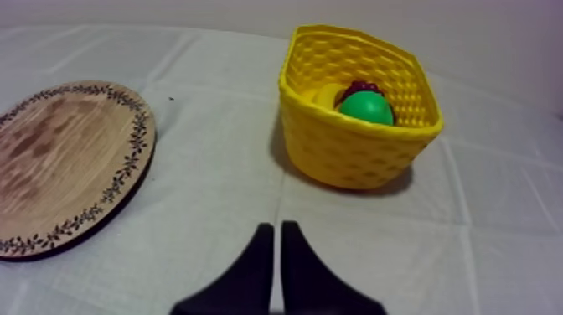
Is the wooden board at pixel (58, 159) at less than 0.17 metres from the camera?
no
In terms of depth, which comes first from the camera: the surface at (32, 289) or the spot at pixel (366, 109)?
the surface at (32, 289)
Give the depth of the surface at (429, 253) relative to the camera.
0.32 metres
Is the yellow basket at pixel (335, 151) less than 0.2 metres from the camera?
no
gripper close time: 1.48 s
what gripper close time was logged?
The logged gripper close time is 1.48 s.
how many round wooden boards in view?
There is one round wooden board.
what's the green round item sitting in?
In the yellow basket
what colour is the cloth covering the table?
White or light grey
